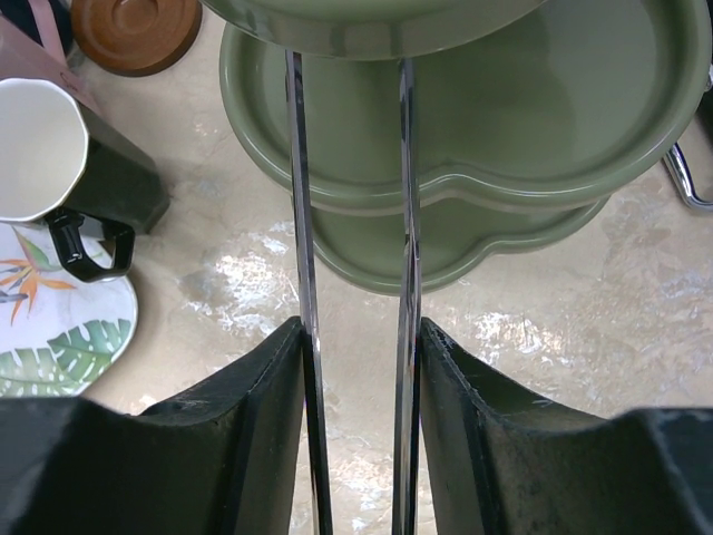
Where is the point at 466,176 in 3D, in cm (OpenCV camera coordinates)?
(4.4, -4.2, 18.9)

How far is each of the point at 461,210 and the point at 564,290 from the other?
0.10 m

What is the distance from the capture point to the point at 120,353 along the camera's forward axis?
1.064 feet

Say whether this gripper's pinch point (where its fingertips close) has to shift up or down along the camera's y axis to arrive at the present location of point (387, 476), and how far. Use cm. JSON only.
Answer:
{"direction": "down", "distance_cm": 12.8}

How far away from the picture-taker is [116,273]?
27.0cm

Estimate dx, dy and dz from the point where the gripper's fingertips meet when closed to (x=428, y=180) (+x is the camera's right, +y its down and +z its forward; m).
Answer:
(0.029, -0.059, 0.043)

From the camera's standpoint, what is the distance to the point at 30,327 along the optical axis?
1.116 feet

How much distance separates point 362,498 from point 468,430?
277 millimetres

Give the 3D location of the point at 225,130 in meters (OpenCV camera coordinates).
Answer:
(-0.113, -0.116, 0.352)

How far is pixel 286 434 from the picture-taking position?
0.10 metres

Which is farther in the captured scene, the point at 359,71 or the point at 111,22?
the point at 111,22

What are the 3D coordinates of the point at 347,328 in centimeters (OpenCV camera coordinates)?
(-1.4, 4.0, 32.8)

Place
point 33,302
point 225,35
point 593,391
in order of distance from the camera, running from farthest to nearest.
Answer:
1. point 33,302
2. point 593,391
3. point 225,35

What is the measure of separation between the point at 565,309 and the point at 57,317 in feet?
1.27

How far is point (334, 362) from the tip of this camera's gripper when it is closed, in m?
0.18

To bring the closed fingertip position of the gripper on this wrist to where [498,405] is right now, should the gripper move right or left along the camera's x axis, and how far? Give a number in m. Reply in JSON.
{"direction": "right", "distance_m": 0.025}

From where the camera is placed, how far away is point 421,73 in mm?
202

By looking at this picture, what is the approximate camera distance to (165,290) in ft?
1.12

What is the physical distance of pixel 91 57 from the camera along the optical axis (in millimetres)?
360

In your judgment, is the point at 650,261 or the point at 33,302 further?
the point at 33,302

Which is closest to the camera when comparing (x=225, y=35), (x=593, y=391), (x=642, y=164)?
(x=642, y=164)

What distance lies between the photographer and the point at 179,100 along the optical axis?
0.36 metres

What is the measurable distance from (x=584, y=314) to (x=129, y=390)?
0.35 metres

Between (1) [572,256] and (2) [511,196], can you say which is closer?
(2) [511,196]

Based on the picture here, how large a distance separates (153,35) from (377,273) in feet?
0.89

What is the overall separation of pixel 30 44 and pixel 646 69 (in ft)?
1.16

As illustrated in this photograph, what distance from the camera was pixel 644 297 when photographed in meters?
0.31
